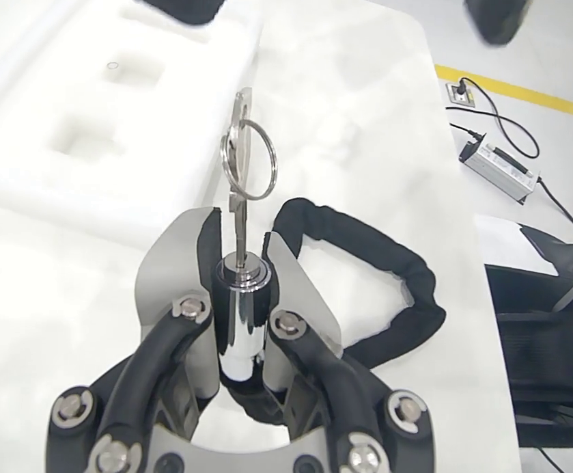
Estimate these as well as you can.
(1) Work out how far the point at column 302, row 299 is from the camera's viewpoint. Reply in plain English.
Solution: Looking through the camera, the point at column 302, row 299 is about 94 millimeters away.
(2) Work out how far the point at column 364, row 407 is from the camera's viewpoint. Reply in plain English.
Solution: Looking through the camera, the point at column 364, row 407 is about 69 millimeters away.
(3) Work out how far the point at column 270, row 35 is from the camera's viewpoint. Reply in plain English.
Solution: Looking through the camera, the point at column 270, row 35 is about 426 millimeters away.
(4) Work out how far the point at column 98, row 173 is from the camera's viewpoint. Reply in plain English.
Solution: Looking through the camera, the point at column 98, row 173 is about 232 millimeters away.
